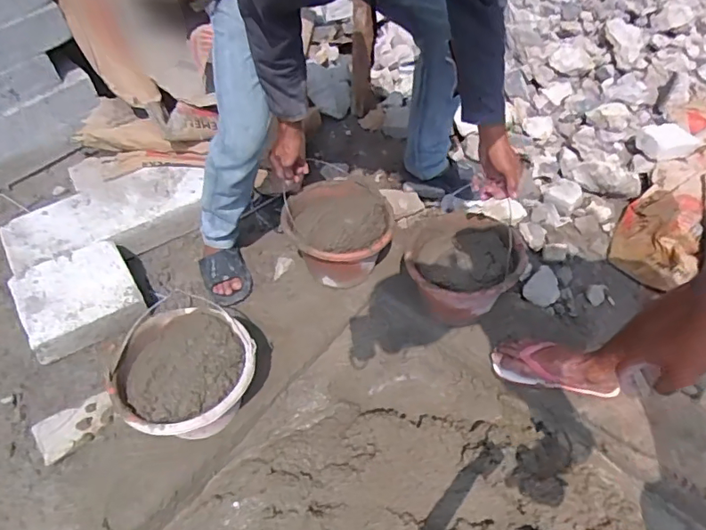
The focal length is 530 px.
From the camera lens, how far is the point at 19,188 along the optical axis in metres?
1.511

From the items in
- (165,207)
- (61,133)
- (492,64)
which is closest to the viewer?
(492,64)

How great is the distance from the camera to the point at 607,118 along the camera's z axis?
155.8 centimetres

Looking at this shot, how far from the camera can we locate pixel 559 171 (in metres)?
1.470

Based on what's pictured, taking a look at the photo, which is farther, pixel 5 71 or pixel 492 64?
pixel 5 71

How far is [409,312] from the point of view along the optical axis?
120.9cm

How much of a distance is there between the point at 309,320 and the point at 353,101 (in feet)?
2.593

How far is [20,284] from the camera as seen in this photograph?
1.170 m

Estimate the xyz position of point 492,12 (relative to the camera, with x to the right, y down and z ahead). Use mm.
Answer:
(245, -439, 920)

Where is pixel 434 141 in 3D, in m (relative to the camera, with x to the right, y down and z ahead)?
(0.204, -0.309, 1.319)

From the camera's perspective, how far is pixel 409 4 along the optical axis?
1.082 metres

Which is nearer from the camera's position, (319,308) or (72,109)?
(319,308)

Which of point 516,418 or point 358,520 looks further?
point 516,418

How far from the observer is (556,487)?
926 millimetres

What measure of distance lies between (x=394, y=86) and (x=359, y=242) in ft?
2.607

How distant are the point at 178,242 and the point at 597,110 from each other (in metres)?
1.283

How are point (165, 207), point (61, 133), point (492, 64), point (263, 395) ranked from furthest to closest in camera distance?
point (61, 133), point (165, 207), point (263, 395), point (492, 64)

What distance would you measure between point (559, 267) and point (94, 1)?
130.3cm

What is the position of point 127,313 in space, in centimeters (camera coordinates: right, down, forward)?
(-50.7, 11.1, 119.6)

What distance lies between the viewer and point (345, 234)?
110.0 cm

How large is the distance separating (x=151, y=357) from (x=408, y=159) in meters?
0.828

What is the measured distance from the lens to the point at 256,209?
1.463 metres

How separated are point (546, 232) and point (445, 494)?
71.5cm
